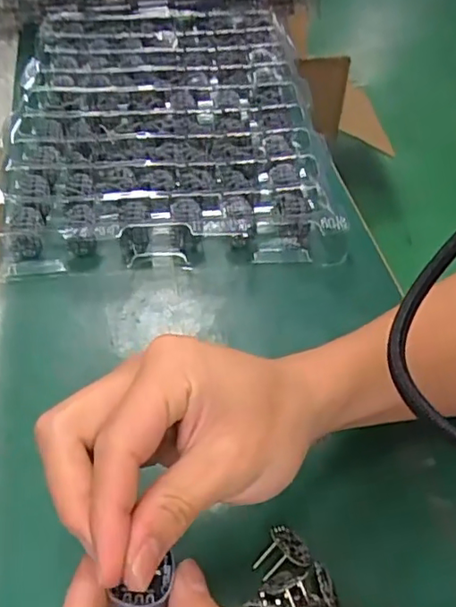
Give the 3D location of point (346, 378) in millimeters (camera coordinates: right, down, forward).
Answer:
(55, 35, 272)

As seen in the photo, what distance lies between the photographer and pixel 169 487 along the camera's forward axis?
204 mm

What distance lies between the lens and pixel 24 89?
56.9cm

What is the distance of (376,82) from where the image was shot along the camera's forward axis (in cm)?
227.5

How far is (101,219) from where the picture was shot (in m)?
0.449

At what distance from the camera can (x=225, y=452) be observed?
0.699 ft

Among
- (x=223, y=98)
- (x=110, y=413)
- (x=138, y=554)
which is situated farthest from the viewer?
(x=223, y=98)

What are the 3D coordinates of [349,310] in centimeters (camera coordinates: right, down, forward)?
(8.9, 0.5, 43.3)

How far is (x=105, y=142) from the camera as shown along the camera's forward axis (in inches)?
20.55

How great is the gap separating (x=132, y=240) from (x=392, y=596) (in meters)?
0.297

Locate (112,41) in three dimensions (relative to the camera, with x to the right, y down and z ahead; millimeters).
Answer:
(-132, -297, 672)

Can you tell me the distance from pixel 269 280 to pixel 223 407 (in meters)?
0.237

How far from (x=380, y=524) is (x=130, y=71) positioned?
0.500 meters

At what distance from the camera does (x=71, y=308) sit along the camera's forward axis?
426 mm

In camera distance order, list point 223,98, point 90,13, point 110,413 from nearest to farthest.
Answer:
point 110,413 < point 223,98 < point 90,13

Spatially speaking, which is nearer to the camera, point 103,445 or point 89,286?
point 103,445

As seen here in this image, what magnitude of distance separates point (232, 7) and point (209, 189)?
1.205ft

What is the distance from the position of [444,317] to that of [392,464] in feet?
0.288

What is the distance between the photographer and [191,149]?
521mm

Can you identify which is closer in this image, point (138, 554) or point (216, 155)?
point (138, 554)

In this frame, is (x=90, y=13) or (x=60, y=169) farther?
(x=90, y=13)

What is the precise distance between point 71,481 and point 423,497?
0.207m

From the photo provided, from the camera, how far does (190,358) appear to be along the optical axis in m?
0.215
